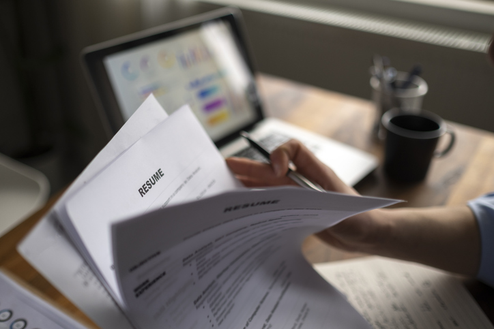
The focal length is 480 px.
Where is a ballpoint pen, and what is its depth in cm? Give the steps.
Position in the image: (290, 172)
Edge pixels: (240, 133), (325, 191)
Apparent size = √((325 − 240)² + (191 − 133)²) = 103 px
Actual size ≈ 11.8 cm
Depth = focal length × actual size ÷ apparent size = 480 × 11.8 ÷ 103 = 55.0 cm
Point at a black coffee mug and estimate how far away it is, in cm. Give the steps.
Position in the image: (412, 143)
Edge pixels: (396, 180), (426, 111)
Apparent size = √((426 − 396)² + (180 − 111)²) = 75 px
Actual size ≈ 11.3 cm
Depth = focal length × actual size ÷ apparent size = 480 × 11.3 ÷ 75 = 72.3 cm
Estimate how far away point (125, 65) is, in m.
0.697
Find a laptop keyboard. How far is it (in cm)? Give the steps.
Position in the image: (265, 143)
Edge pixels: (234, 156), (288, 136)
Apparent size = √((288 − 234)² + (156 − 136)²) = 58 px
Actual size ≈ 9.6 cm
Depth = focal length × actual size ÷ apparent size = 480 × 9.6 ÷ 58 = 79.4 cm
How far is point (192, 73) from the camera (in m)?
0.776
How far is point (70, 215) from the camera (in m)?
0.386
